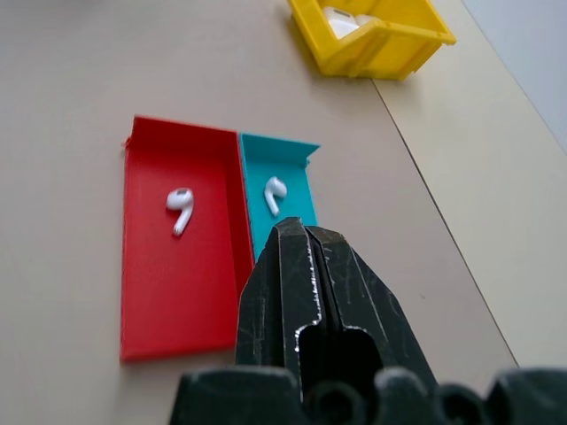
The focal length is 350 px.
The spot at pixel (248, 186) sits 27 cm from the camera.
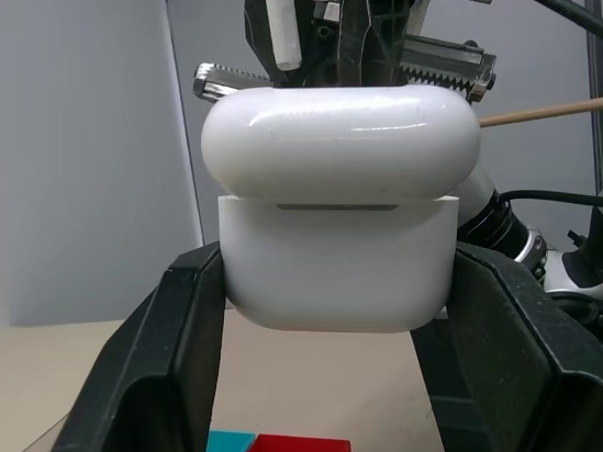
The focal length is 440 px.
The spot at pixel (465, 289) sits 9 cm from the camera.
